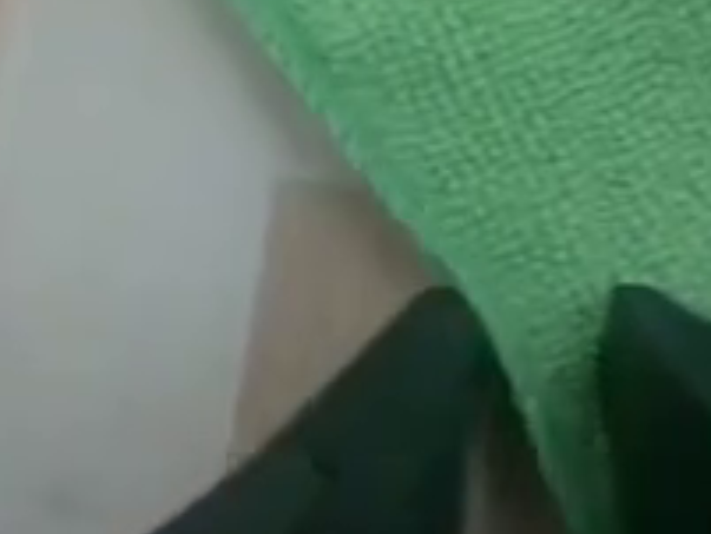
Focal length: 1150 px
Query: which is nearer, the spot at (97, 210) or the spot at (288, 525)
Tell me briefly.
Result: The spot at (288, 525) is closer.
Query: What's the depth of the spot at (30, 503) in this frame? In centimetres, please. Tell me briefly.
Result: The camera is 10.7 cm from the spot at (30, 503).
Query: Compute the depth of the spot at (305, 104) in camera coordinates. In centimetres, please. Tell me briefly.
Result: That's 10.9 cm.
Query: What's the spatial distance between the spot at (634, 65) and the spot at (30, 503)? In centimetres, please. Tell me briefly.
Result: Somewhere around 6.8 cm.
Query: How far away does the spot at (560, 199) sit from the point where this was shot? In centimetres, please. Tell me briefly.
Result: I'd say 10.4 cm.
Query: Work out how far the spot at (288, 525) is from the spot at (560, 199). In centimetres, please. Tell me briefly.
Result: Close to 4.8 cm.
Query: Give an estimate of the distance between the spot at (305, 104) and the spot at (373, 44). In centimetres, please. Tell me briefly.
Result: Around 0.9 cm.
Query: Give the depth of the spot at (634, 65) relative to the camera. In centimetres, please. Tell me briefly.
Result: The depth is 10.5 cm.
